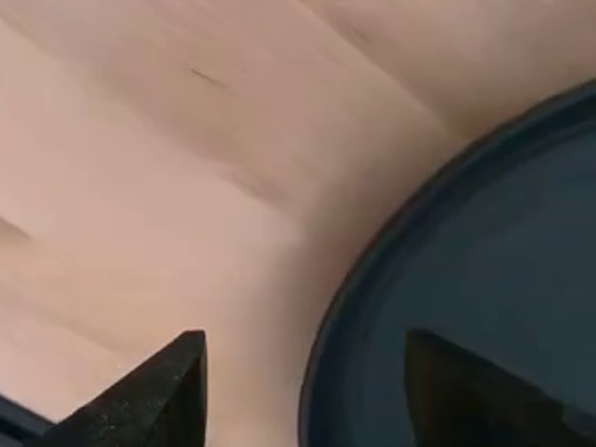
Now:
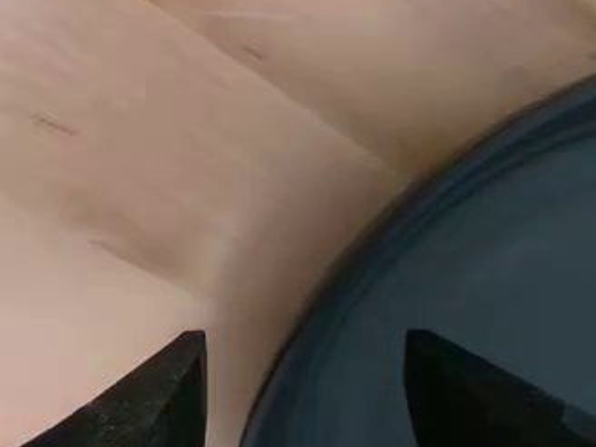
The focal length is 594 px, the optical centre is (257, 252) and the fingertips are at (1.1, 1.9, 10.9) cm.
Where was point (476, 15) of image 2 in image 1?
[539, 18]
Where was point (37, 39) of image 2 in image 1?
[200, 11]
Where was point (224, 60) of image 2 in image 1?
[339, 42]
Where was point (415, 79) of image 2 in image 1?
[484, 65]
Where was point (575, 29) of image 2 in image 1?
out of view
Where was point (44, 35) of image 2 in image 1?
[207, 9]
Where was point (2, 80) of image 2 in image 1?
[168, 38]
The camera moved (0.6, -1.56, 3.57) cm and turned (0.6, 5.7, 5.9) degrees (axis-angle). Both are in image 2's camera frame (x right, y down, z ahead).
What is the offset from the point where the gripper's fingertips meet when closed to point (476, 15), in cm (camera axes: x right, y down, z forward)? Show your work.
In image 1: (539, 18)
Lens distortion: small
Without the rotation = (539, 18) rotated by (-0.6, -5.7, -5.9) degrees = (445, 10)
Disparity in x = 445 − 476 = -31 px
Pixels from centre = 445 − 257 = 188 px
Depth = (focal length × move right − pixels from centre × move ahead) ÷ disparity = (594 × 0.6 − 188 × 3.57) ÷ (-31) = (356.4 − 671.16) ÷ (-31) = -314.76 ÷ (-31) = 10.2 cm
Right of the camera = (x − centre x) × depth ÷ focal length = (476 − 257) × 10.2 ÷ 594 = 3.8 cm
Down from the camera = (y − centre y) × depth ÷ focal length = (15 − 252) × 10.2 ÷ 594 = -4.1 cm
Offset = (right, down, depth) − fingertips = (3.8, -4.1, 10.2) − (1.1, 1.9, 10.9) = (2.7, -6.0, -0.7) cm
Would the fingertips close on that exact spot? no
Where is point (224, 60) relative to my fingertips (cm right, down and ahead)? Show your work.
In image 1: (339, 42)
Lens distortion: small
Without the rotation = (339, 42) rotated by (-0.6, -5.7, -5.9) degrees = (258, 46)
Disparity in x = 258 − 224 = 34 px
Pixels from centre = 258 − 257 = 1 px
Depth = (focal length × move right − pixels from centre × move ahead) ÷ disparity = (594 × 0.6 − 1 × 3.57) ÷ 34 = (356.4 − 3.57) ÷ 34 = 352.83 ÷ 34 = 10.4 cm
Right of the camera = (x − centre x) × depth ÷ focal length = (224 − 257) × 10.4 ÷ 594 = -0.6 cm
Down from the camera = (y − centre y) × depth ÷ focal length = (60 − 252) × 10.4 ÷ 594 = -3.4 cm
Offset = (right, down, depth) − fingertips = (-0.6, -3.4, 10.4) − (1.1, 1.9, 10.9) = (-1.7, -5.3, -0.5) cm
Would the fingertips close on that exact spot? no
